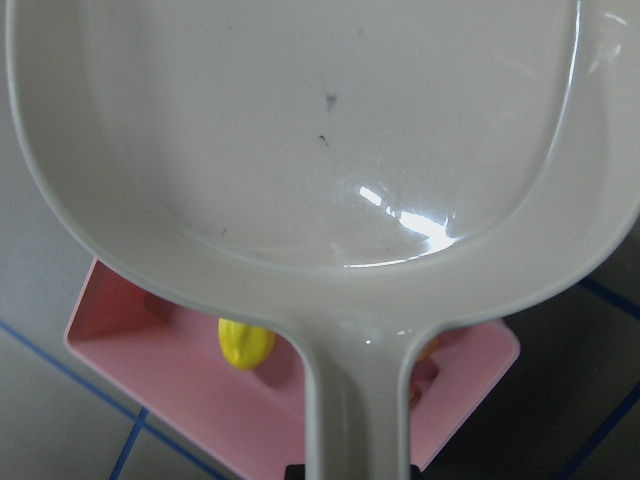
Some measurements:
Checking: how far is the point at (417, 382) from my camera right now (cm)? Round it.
about 45 cm
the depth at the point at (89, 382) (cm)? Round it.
about 57 cm
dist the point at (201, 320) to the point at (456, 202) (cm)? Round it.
about 37 cm
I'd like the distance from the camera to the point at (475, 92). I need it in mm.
about 190 mm
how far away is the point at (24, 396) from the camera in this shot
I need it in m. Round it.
about 0.60 m
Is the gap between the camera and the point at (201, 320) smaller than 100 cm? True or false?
true
